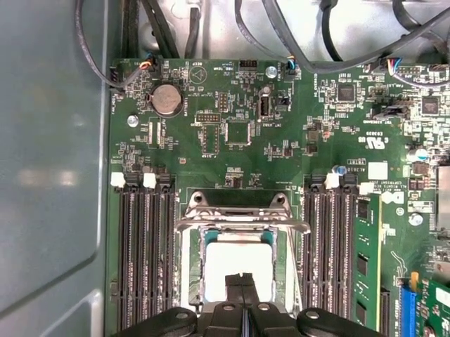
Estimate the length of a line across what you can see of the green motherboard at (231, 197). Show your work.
True size ≈ 22.4 cm
Endpoints: (108, 197), (436, 198)
Apparent size = √((436 − 108)² + (198 − 197)²) = 328 px
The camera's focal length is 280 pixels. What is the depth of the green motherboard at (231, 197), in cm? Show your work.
Depth = focal length × true size / apparent size = 280 × 22.4 / 328 = 19.1 cm
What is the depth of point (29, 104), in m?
0.116
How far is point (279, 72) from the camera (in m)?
0.192
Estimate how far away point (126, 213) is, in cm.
18.7
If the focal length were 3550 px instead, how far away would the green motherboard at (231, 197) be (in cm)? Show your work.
Depth = focal length × true size / apparent size = 3550 × 22.4 / 328 = 242.4 cm
